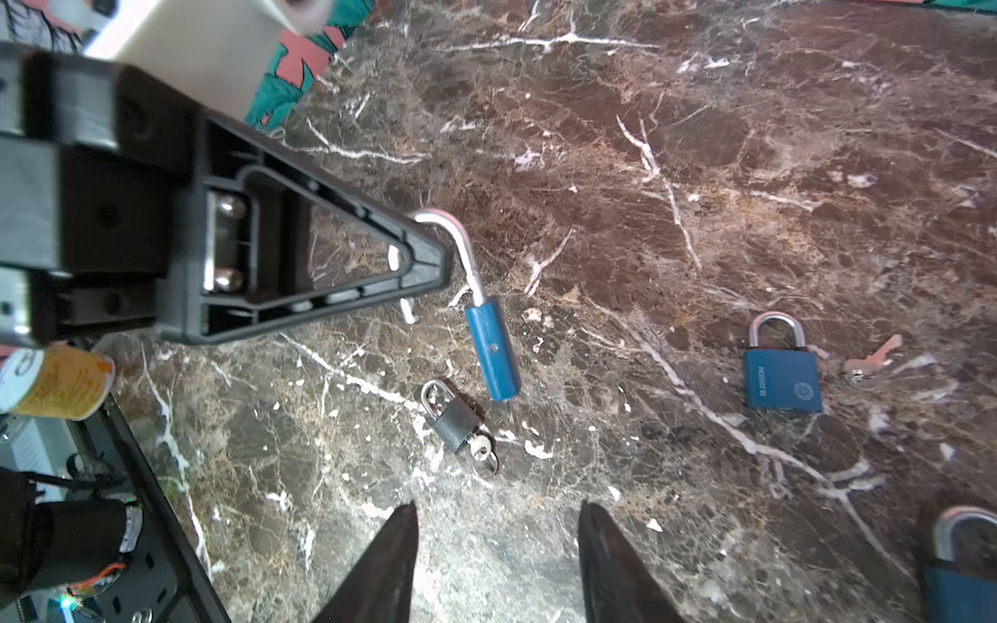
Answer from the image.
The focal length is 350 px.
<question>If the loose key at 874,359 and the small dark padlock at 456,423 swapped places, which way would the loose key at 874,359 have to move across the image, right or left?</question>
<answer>left</answer>
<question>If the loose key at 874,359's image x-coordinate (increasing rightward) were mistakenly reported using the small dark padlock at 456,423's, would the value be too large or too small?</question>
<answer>too small</answer>
